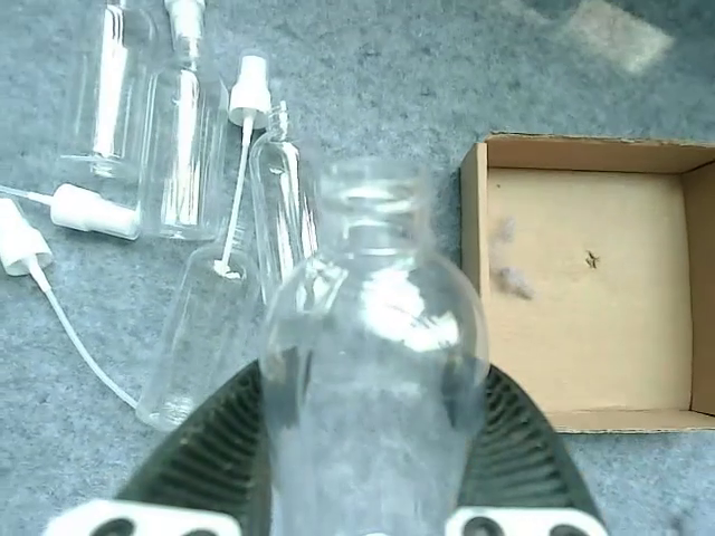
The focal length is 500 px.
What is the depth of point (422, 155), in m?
0.31
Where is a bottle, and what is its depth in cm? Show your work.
Pixel: (282, 173)
Endpoints: (254, 203), (314, 199)
Apparent span = √((314 − 254)² + (203 − 199)²) = 60 px
True span ≈ 3.5 cm
Distance = focal length × true span / apparent span = 500 × 3.5 / 60 = 29.2 cm
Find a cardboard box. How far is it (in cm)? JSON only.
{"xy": [609, 346], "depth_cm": 30.2}
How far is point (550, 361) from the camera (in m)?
0.30
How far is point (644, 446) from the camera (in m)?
0.30
